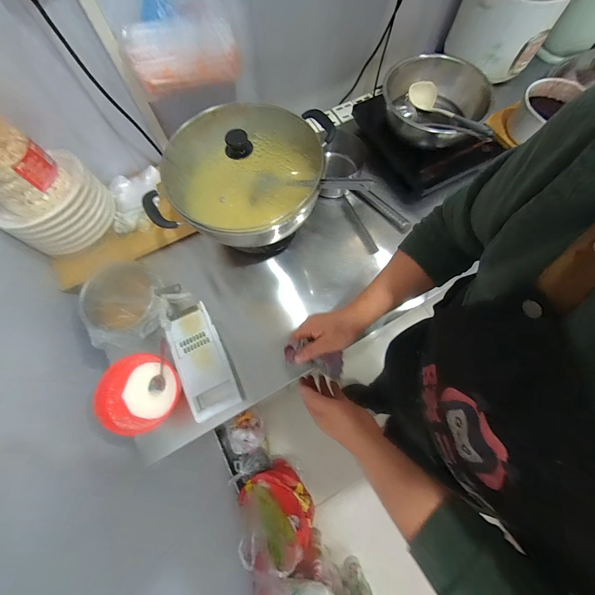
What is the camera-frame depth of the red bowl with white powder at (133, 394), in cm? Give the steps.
Edge pixels: (93, 395), (181, 395)
Actual span across the view ≈ 17.5 cm
Span in the image = 181 - 93 = 88 px
Focal length ≈ 280 px
Depth = focal length · actual span / span in the image = 280 · 17.5 / 88 = 55.7 cm
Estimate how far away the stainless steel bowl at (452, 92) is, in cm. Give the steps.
Edge pixels: (383, 99), (493, 99)
Actual span across the view ≈ 29.3 cm
Span in the image = 493 - 383 = 110 px
Depth = focal length · actual span / span in the image = 280 · 29.3 / 110 = 74.6 cm
